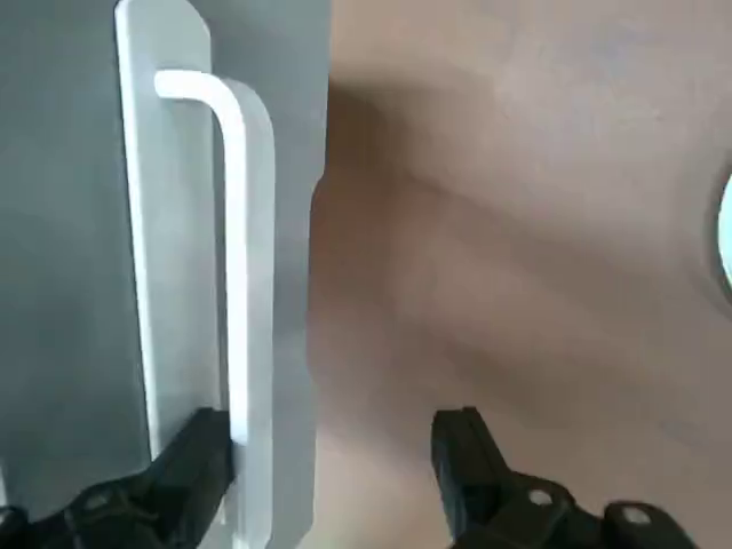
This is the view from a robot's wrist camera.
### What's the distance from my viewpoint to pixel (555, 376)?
13.3 in.

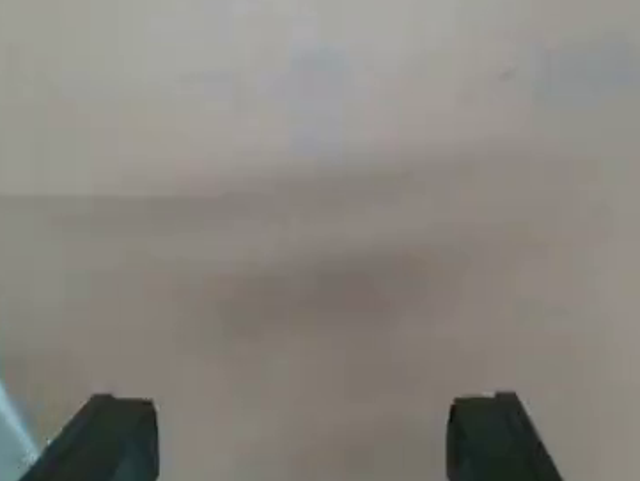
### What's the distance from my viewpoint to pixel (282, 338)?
22.5 in.

